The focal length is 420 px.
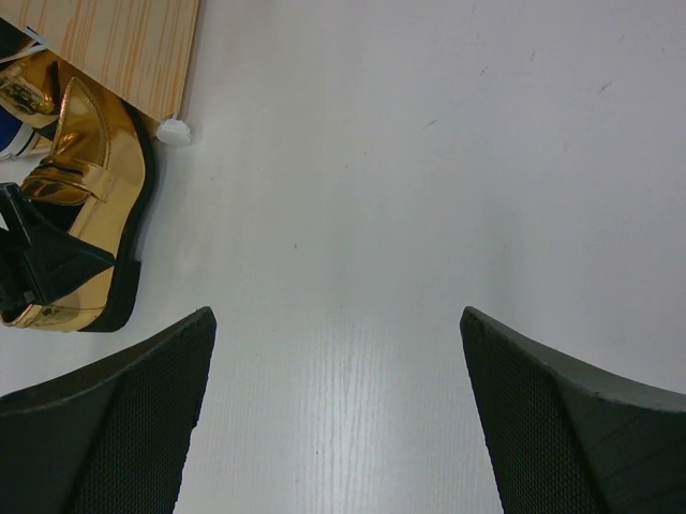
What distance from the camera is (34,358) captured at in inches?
18.68

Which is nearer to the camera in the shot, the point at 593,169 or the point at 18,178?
the point at 593,169

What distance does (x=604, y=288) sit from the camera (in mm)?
293

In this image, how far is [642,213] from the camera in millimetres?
295

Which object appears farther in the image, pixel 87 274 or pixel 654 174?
pixel 87 274

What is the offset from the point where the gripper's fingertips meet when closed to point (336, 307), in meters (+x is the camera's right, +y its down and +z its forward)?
(-0.002, 0.022, 0.211)

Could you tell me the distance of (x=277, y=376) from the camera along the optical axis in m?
0.36

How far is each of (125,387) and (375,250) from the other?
284 mm

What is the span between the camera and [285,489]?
1.113ft

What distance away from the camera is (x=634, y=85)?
31.6 cm

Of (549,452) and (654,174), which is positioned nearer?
(549,452)

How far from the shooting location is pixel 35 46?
33.8cm

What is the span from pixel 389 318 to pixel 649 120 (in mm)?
244

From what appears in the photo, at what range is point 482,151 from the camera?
1.135 feet

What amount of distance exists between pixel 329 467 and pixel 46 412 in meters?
0.30

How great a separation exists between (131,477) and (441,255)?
0.930 feet

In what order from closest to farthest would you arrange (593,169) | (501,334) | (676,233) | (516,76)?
1. (501,334)
2. (676,233)
3. (593,169)
4. (516,76)

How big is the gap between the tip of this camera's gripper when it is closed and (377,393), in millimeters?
204

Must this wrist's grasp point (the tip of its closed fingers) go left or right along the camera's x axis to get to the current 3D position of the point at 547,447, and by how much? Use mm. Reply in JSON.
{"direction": "right", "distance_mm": 45}

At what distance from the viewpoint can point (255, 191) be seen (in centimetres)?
41.8

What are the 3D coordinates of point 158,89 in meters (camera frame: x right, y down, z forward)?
(-0.190, -0.175, 0.431)

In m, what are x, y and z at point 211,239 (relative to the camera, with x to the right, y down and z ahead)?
(-0.131, -0.019, 0.423)

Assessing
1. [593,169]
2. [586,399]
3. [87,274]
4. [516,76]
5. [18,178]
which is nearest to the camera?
[586,399]

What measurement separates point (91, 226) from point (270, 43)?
26.8 centimetres

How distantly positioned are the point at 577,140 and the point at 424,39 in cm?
16.9

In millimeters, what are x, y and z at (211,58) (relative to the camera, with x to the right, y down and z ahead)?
(-150, -232, 483)

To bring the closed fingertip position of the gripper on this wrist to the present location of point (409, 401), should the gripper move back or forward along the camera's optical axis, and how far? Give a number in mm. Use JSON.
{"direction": "forward", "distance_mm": 172}
